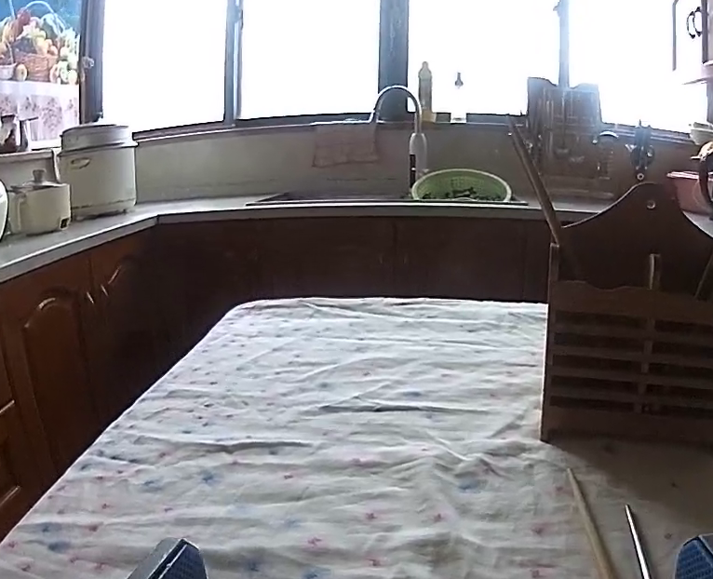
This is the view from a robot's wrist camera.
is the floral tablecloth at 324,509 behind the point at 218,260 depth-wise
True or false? False.
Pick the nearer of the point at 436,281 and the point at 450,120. The point at 436,281.
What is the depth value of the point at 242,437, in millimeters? 406 millimetres.
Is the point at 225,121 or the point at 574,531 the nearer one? The point at 574,531.
